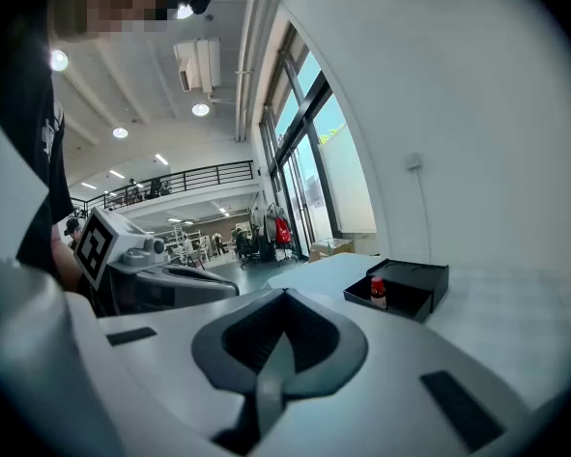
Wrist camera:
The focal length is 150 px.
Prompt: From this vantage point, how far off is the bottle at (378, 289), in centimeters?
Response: Approximately 34.3 cm.

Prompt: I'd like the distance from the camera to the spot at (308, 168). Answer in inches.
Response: About 92.0 in from the camera.

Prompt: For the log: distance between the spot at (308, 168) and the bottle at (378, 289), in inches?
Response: 91.5 in or so.

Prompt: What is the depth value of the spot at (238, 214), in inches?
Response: Close to 251.0 in.

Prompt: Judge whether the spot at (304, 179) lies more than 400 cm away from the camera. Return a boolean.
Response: false

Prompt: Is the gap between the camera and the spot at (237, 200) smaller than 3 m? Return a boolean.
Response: false

